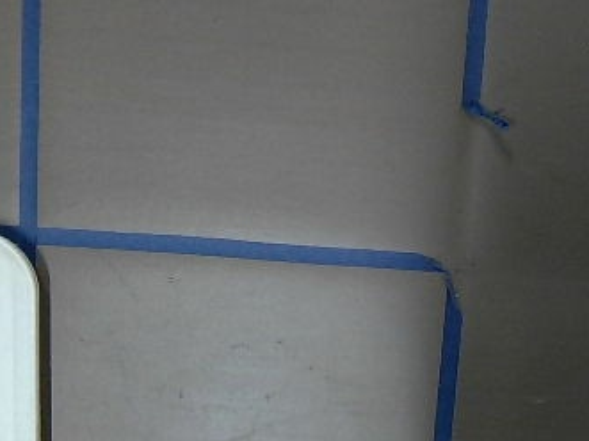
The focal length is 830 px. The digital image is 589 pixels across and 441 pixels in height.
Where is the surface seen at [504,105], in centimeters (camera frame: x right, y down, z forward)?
(11.3, -6.2, 44.0)

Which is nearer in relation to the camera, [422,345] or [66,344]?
[422,345]

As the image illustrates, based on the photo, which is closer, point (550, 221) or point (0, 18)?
point (550, 221)

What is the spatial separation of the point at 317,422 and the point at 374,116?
0.175 meters

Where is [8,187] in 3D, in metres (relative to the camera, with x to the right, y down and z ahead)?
(-0.157, -0.017, 0.484)

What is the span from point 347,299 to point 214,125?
0.395 feet

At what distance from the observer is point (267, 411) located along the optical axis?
18.54 inches

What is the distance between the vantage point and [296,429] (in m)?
0.469

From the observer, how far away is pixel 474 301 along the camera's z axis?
44.9 cm

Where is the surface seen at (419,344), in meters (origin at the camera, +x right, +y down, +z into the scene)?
(0.069, 0.069, 0.456)

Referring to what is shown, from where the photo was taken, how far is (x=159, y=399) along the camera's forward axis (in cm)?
48.0

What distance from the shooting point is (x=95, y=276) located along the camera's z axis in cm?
48.0

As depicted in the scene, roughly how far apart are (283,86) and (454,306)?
153 mm

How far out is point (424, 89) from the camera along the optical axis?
44.6 centimetres

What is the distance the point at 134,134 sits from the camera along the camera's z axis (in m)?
0.471

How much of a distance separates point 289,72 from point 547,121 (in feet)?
0.466

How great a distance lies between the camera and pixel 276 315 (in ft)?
1.530

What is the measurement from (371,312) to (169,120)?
0.153 meters

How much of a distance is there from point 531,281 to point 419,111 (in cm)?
11.2

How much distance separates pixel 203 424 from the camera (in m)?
0.477
